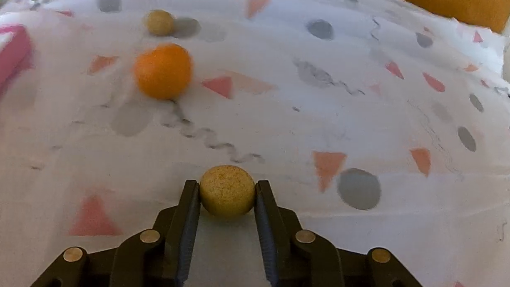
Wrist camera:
Checking: how far is the small tan round fruit from my camera right now (mm)?
I'd estimate 107mm.
Determine the physical width of the small tan round fruit. Give it in mm.
I'd say 25mm.
